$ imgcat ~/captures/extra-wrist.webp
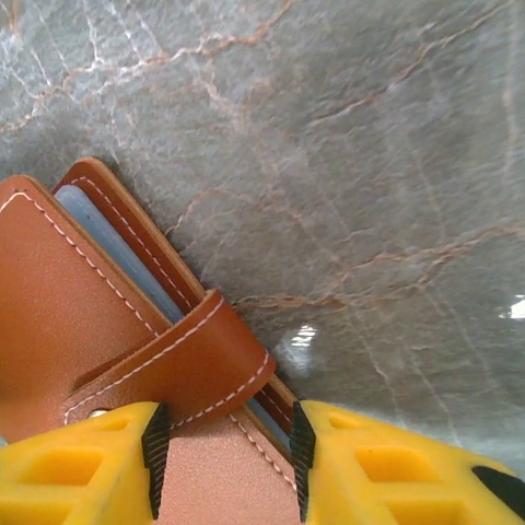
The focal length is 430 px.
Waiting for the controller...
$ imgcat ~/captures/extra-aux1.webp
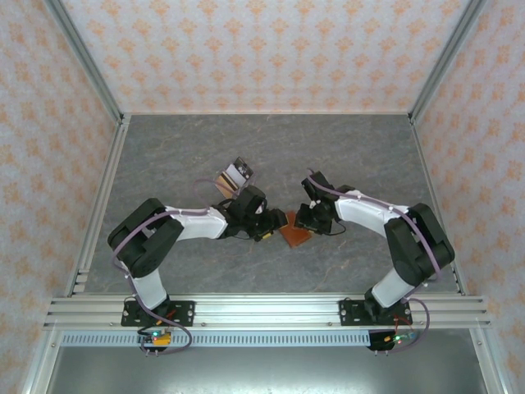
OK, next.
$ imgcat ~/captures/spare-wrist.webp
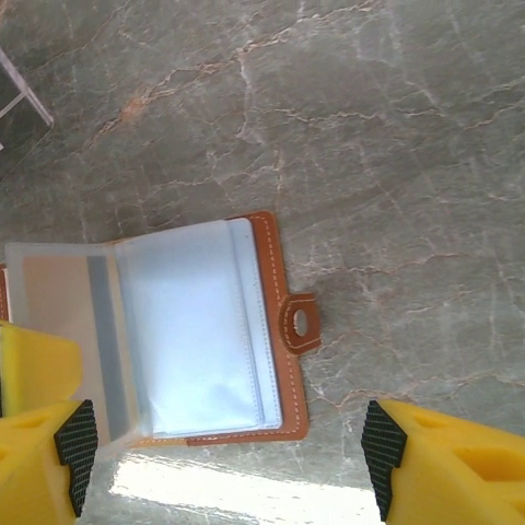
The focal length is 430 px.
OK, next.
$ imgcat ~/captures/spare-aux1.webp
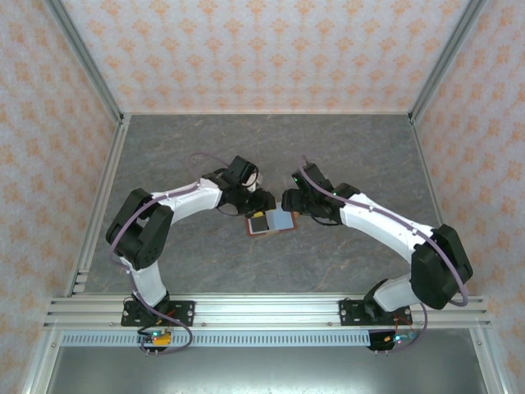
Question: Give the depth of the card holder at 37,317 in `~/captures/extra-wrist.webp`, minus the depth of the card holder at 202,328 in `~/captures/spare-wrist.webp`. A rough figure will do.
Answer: -0.10 metres

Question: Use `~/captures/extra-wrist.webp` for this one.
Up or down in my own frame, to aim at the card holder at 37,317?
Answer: up

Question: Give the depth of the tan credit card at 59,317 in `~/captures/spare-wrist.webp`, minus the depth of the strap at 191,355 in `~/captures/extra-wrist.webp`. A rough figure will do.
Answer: 0.09 metres

